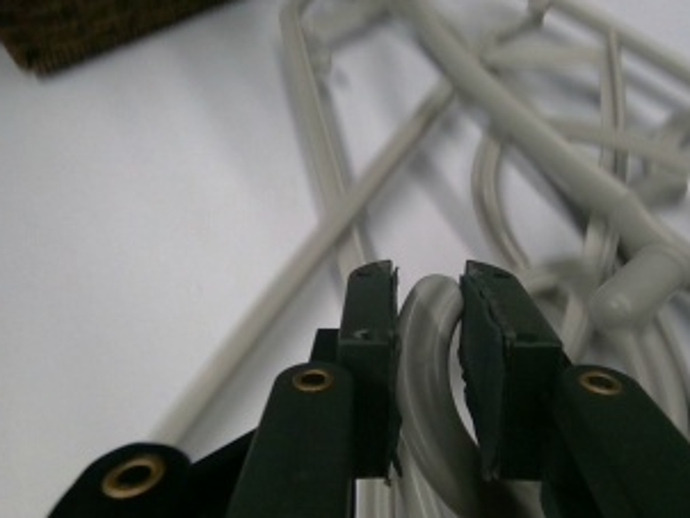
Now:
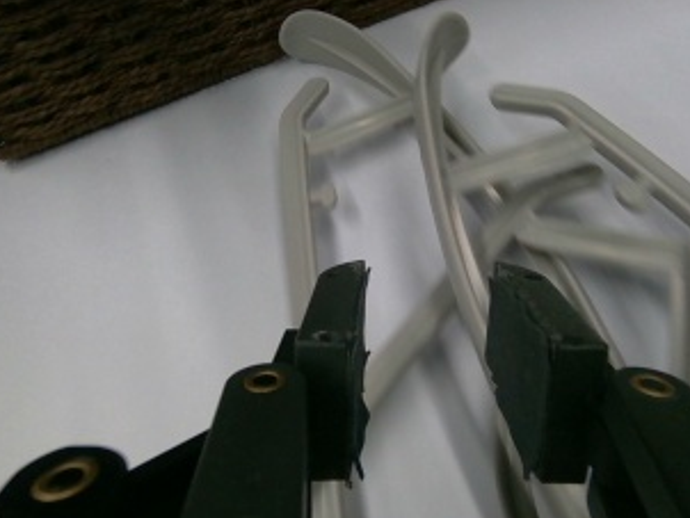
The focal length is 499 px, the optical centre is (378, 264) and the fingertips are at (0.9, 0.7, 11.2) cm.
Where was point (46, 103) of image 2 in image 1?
[77, 15]
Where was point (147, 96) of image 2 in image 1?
[161, 13]
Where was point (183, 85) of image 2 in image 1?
[191, 4]
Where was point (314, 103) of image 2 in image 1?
out of view
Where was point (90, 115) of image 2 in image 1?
[113, 28]
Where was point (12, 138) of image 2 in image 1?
[47, 48]
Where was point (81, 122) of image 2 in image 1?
[105, 34]
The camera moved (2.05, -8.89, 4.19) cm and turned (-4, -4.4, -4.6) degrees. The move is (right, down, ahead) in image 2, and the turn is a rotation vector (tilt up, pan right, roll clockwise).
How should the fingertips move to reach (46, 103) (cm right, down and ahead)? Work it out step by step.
Same point in image 1: (77, 15)
Lens distortion: small
Without the rotation = (77, 15) rotated by (4, 4.4, 4.6) degrees = (138, -41)
Parallax in y = -41 - 103 = -144 px
Pixels from centre = -41 - 264 = -305 px
Depth = (focal length · move down - pixels from centre · move ahead) / parallax = (499 · (-8.89) - (-305) · 4.19) / (-144) = (-4436.11 - (-1277.95)) / (-144) = -3158.16 / (-144) = 21.9 cm
Right of the camera = (x - centre x) · depth / focal length = (46 - 378) · 21.9 / 499 = -14.6 cm
Down from the camera = (y - centre y) · depth / focal length = (103 - 264) · 21.9 / 499 = -7.1 cm
From the fingertips = (right, down, depth) - fingertips = (-14.6, -7.1, 21.9) - (0.9, 0.7, 11.2) = (-15.5, -7.8, 10.7) cm
Between the fingers? no
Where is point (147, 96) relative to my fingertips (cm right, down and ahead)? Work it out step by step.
Same point in image 1: (161, 13)
Lens distortion: small
Without the rotation = (161, 13) rotated by (4, 4.4, 4.6) degrees = (220, -40)
Parallax in y = -40 - 96 = -136 px
Pixels from centre = -40 - 264 = -304 px
Depth = (focal length · move down - pixels from centre · move ahead) / parallax = (499 · (-8.89) - (-304) · 4.19) / (-136) = (-4436.11 - (-1273.76)) / (-136) = -3162.35 / (-136) = 23.3 cm
Right of the camera = (x - centre x) · depth / focal length = (147 - 378) · 23.3 / 499 = -10.8 cm
Down from the camera = (y - centre y) · depth / focal length = (96 - 264) · 23.3 / 499 = -7.8 cm
From the fingertips = (right, down, depth) - fingertips = (-10.8, -7.8, 23.3) - (0.9, 0.7, 11.2) = (-11.7, -8.5, 12.1) cm
Between the fingers? no
